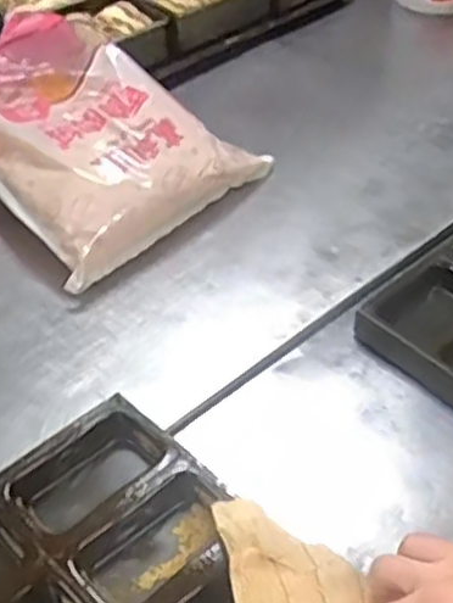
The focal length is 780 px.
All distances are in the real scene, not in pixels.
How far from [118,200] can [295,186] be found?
0.748 ft

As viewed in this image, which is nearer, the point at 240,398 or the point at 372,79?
the point at 240,398

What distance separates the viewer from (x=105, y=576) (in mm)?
557

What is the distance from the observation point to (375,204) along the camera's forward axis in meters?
0.958

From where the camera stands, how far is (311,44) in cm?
118.0

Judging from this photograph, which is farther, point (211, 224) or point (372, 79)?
point (372, 79)

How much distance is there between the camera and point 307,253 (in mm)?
902

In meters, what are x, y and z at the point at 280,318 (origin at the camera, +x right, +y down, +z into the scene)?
(0.058, 0.019, 0.824)

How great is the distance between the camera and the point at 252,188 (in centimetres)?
96.5

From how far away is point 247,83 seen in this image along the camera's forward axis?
3.735ft

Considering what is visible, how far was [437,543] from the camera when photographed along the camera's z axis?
0.475 meters

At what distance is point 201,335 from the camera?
2.643 ft

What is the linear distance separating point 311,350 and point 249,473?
0.161m

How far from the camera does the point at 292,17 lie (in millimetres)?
1226

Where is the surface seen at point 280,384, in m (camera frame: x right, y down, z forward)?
(0.055, 0.084, 0.779)

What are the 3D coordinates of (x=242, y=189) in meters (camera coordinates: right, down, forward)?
(0.021, -0.132, 0.966)

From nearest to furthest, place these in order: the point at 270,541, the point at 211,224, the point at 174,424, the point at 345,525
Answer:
the point at 270,541
the point at 345,525
the point at 174,424
the point at 211,224

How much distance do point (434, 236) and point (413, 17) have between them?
0.485 metres

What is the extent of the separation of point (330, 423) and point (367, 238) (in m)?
0.263

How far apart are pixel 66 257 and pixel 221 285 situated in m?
0.166

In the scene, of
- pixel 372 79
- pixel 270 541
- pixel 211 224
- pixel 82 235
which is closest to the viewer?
pixel 270 541

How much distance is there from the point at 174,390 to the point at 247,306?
0.437 feet
